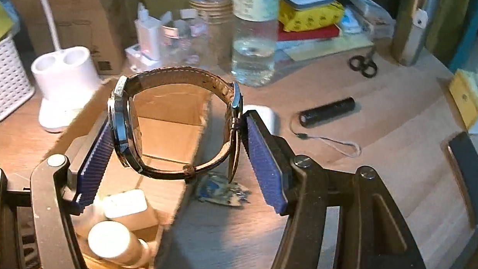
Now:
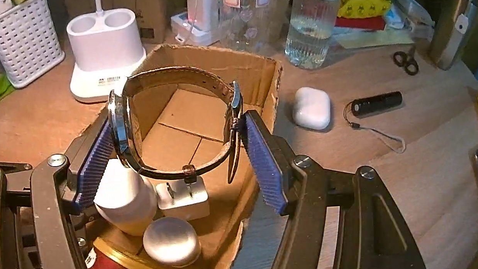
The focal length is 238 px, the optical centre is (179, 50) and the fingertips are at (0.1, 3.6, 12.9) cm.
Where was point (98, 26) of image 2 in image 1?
[58, 64]
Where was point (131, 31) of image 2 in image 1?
[88, 66]
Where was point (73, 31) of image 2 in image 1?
[38, 70]
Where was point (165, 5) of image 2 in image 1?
[119, 39]
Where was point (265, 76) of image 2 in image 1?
[200, 100]
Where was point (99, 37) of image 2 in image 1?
[61, 73]
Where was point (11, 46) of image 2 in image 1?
out of view
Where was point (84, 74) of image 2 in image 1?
[51, 106]
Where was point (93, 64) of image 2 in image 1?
[58, 97]
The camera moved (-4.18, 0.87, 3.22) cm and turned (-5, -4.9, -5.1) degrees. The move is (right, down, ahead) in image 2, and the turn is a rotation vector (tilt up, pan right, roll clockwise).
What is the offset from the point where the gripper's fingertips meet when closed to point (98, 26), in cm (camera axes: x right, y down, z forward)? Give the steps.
Match in image 1: (58, 64)
Lens distortion: too large to triangulate
Depth by eye ≈ 27.8 cm
Right of the camera ≈ -9.9 cm
Down from the camera ≈ -2.9 cm
From the fingertips = (right, down, depth) - fingertips = (-9.9, -2.9, 27.8) - (0.1, 3.6, 12.9) = (-10.0, -6.5, 14.9) cm
Would the fingertips close on that exact spot? no
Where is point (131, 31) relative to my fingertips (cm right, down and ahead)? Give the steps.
Match in image 1: (88, 66)
Lens distortion: too large to triangulate
Depth by eye ≈ 28.7 cm
Right of the camera = (x - centre x) × depth / focal length = (131 - 179) × 28.7 / 238 = -5.8 cm
Down from the camera = (y - centre y) × depth / focal length = (31 - 50) × 28.7 / 238 = -2.3 cm
From the fingertips = (right, down, depth) - fingertips = (-5.8, -2.3, 28.7) - (0.1, 3.6, 12.9) = (-5.9, -5.9, 15.8) cm
Would the fingertips close on that exact spot? no
